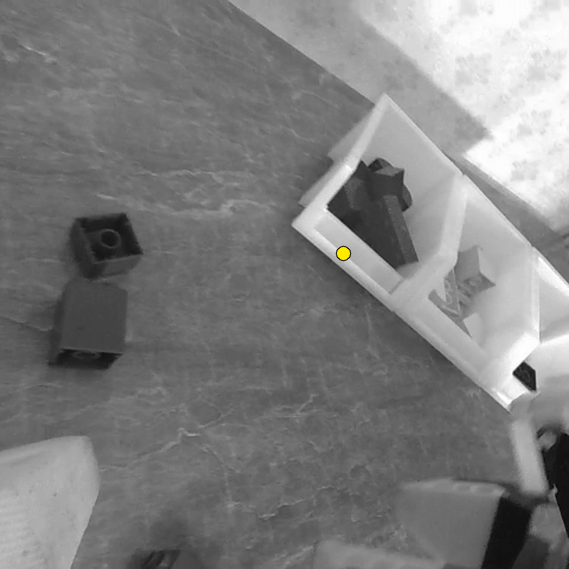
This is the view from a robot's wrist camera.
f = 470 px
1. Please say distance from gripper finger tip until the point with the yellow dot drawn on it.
30.6 centimeters.
